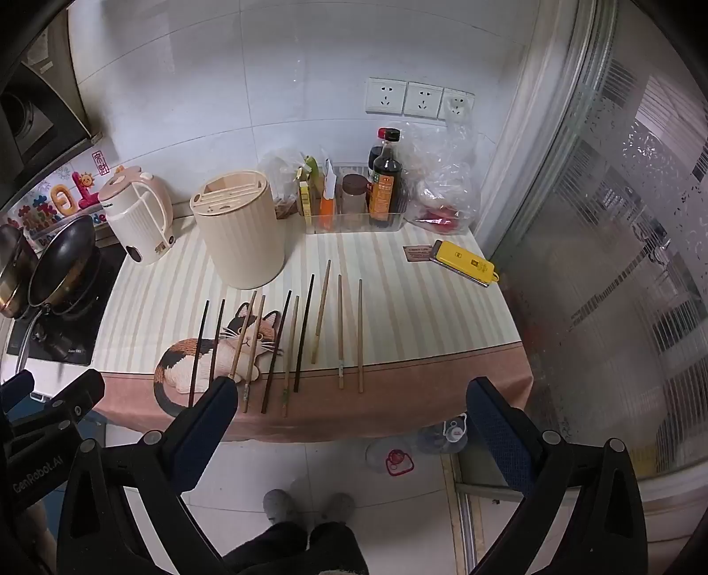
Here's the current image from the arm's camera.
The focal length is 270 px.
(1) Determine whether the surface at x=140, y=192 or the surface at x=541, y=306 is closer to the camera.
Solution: That's the surface at x=140, y=192.
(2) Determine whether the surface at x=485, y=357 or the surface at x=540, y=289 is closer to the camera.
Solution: That's the surface at x=485, y=357.
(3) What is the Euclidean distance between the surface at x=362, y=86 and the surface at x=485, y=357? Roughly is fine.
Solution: 64cm
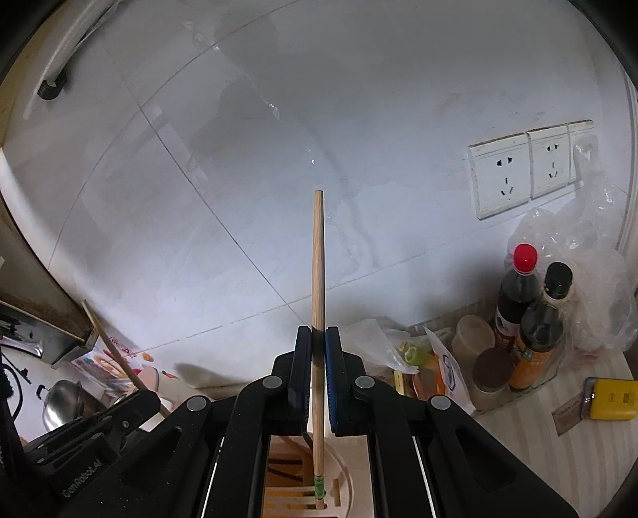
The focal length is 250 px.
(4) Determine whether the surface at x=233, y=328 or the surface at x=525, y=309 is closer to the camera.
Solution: That's the surface at x=525, y=309.
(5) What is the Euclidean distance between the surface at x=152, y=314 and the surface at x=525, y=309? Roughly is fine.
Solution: 60cm
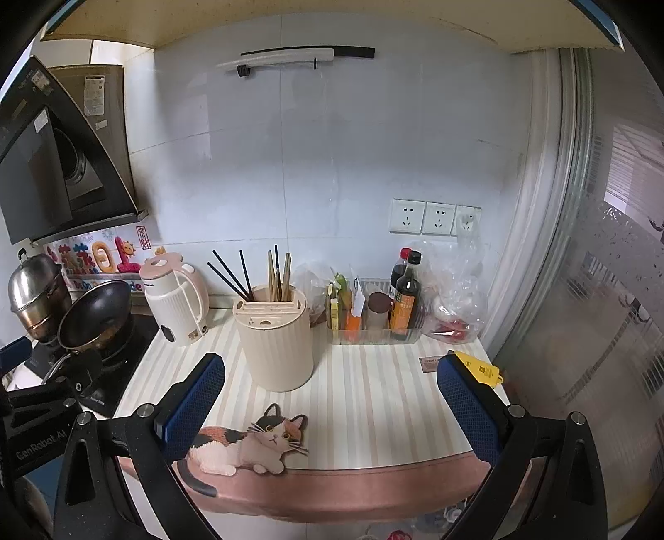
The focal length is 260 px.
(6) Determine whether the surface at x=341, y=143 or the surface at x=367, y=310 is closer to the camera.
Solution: That's the surface at x=341, y=143.
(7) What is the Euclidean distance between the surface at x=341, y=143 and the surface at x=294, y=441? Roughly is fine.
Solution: 64cm
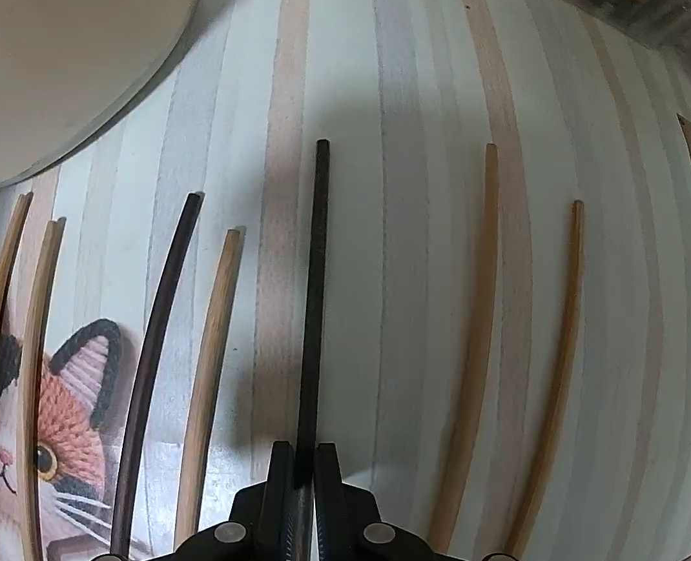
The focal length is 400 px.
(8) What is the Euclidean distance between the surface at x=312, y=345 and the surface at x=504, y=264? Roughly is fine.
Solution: 7cm
